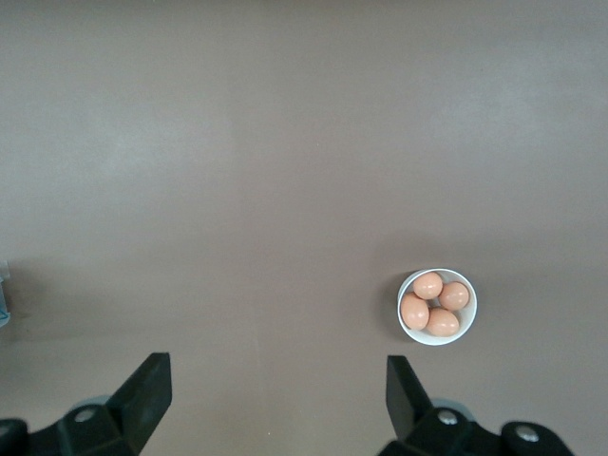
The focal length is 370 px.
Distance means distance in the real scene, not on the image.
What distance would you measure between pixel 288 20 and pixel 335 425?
25.22 inches

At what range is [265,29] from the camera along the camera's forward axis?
0.526m

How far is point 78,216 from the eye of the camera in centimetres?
56.0

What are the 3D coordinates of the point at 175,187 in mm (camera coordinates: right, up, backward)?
(-199, 63, -556)

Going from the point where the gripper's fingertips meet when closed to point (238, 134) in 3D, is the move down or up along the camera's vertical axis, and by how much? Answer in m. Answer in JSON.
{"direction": "up", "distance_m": 0.201}

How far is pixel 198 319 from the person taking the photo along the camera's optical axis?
1.923 feet

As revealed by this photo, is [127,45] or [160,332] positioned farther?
[160,332]

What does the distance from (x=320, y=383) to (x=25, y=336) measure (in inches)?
19.01

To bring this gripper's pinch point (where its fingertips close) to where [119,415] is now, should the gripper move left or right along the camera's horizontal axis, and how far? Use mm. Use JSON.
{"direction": "left", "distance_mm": 47}

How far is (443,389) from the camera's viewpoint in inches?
23.92

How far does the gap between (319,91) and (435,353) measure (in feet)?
1.488

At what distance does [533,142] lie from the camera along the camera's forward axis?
554 mm

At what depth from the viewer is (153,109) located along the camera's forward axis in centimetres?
53.9

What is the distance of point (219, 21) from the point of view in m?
0.523

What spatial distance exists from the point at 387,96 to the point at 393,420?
494 mm

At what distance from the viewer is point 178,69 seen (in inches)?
20.94

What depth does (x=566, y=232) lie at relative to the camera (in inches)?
22.61

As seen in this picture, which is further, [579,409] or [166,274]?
[579,409]

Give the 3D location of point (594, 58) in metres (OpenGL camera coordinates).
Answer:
(0.424, 0.252, -0.538)

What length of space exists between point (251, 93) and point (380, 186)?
0.777 ft

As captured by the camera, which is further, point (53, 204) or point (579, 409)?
point (579, 409)

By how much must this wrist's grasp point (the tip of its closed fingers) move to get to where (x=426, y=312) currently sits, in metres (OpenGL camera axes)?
(0.188, -0.062, -0.378)

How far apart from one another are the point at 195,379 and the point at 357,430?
28.5 cm

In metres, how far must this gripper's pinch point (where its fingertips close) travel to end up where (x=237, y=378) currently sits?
0.485

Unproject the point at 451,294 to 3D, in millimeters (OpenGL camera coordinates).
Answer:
(216, -96, -545)
